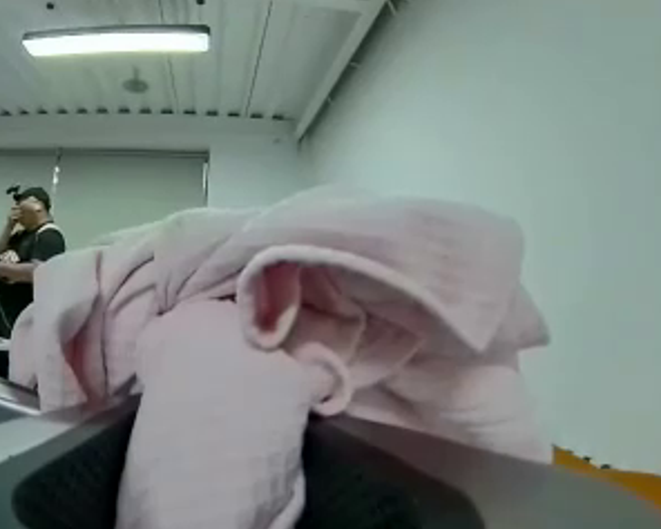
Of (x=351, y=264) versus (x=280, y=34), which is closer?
(x=351, y=264)

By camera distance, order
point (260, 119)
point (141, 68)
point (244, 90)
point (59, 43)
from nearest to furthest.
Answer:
point (59, 43), point (141, 68), point (244, 90), point (260, 119)

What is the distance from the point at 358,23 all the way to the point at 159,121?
2393mm

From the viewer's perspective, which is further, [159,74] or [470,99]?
[159,74]

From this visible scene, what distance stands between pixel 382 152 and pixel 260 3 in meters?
1.294

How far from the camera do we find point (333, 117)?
9.532ft

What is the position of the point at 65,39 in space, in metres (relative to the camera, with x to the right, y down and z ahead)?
(-1.468, -1.337, 1.287)

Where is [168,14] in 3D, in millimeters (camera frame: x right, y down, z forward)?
(-1010, -1733, 1746)

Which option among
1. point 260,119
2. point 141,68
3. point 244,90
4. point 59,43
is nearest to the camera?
point 59,43

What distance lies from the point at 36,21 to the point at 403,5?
2.560 m

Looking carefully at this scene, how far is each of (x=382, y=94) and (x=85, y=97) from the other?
9.359 ft

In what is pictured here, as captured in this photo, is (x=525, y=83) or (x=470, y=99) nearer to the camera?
(x=525, y=83)

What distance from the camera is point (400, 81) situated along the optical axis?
187.3 centimetres

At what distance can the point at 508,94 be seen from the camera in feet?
3.854

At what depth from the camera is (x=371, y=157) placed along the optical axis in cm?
226.1

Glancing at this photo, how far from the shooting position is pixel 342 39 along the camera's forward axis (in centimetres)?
219.1

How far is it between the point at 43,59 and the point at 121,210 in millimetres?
1741

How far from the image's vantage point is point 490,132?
50.75 inches

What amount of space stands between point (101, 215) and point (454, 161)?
3.341 metres

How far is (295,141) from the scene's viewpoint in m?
3.589

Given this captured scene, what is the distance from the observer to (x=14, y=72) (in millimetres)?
1854

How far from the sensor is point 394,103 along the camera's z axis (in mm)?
1967

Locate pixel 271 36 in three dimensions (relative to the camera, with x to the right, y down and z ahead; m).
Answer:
(-0.357, -1.712, 2.186)
